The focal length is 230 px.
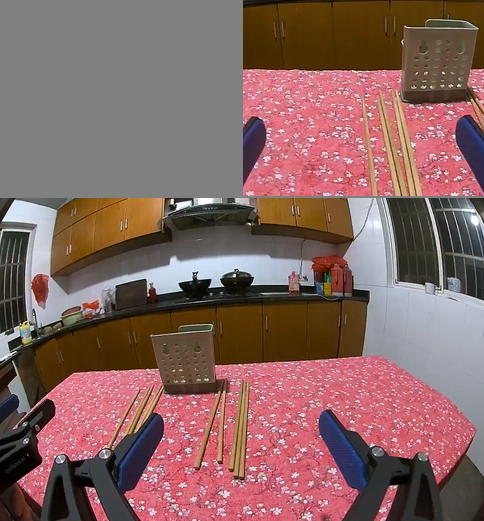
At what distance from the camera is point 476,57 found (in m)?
1.615

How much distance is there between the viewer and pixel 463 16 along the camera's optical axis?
1.455 meters

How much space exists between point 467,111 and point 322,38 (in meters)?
1.295

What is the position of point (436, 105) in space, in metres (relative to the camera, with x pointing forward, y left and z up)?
(0.419, -0.136, -0.017)

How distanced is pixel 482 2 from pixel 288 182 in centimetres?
168.4

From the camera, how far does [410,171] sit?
0.280 m

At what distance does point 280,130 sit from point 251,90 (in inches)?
6.95

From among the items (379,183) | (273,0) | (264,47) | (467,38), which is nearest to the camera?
(379,183)

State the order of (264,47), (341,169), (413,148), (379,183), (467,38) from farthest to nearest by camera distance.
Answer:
1. (264,47)
2. (467,38)
3. (413,148)
4. (341,169)
5. (379,183)

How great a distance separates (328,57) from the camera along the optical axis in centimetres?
159.0

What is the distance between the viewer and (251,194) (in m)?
0.240

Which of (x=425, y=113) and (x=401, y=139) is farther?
(x=425, y=113)

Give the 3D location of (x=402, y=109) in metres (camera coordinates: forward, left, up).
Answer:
(0.416, -0.071, -0.021)

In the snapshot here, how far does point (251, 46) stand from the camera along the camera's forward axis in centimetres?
152.9

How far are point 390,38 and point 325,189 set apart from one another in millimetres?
1392

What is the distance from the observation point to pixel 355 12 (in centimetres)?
143.4

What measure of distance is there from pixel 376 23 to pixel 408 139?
4.176 ft

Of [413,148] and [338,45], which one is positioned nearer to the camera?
[413,148]

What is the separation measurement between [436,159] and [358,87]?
24.5 centimetres

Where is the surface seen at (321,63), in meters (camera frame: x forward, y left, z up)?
(1.611, 0.302, 0.243)

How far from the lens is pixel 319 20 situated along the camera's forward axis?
1.454 metres

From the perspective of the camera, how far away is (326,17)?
4.740 feet

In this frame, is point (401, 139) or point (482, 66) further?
point (482, 66)
